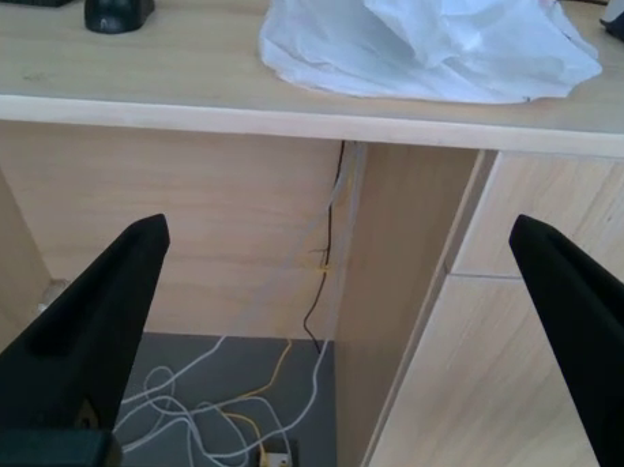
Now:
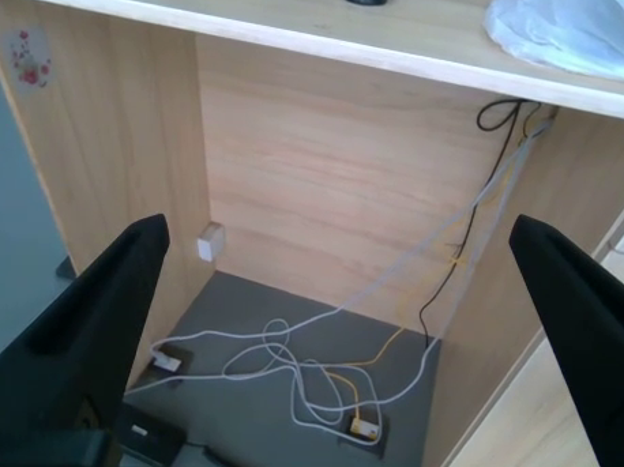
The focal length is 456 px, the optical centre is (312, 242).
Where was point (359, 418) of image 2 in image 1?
[265, 453]
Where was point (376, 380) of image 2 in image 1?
[276, 405]
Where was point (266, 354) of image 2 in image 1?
[152, 412]
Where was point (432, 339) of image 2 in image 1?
[322, 344]
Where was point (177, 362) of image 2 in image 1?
hidden
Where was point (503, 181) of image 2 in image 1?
[350, 180]
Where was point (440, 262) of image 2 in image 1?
[311, 269]
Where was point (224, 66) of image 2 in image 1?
hidden
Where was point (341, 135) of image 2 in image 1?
[171, 161]
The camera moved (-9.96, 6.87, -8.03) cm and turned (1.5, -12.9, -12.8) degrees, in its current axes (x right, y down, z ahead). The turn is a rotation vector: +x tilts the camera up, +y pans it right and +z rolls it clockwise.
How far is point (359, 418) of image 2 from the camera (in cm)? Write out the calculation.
Same point in image 1: (265, 453)
Lens distortion: small
Corrected for the turn = (265, 453) rotated by (-1.5, 12.9, 12.8) degrees = (320, 461)
Disparity in y = 461 − 418 = 43 px
Pixels from centre = 461 − 242 = 219 px
Depth = (focal length × move down − pixels from centre × move ahead) / disparity = (456 × 6.87 − 219 × (-8.03)) / 43 = (3132.72 − (-1758.57)) / 43 = 4891.29 / 43 = 113.8 cm
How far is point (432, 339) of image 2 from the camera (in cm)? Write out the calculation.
Same point in image 1: (322, 344)
Lens distortion: small
Corrected for the turn = (322, 344) rotated by (-1.5, 12.9, 12.8) degrees = (401, 371)
Disparity in y = 371 − 339 = 32 px
Pixels from centre = 371 − 242 = 129 px
Depth = (focal length × move down − pixels from centre × move ahead) / disparity = (456 × 6.87 − 129 × (-8.03)) / 32 = (3132.72 − (-1035.87)) / 32 = 4168.59 / 32 = 130.3 cm
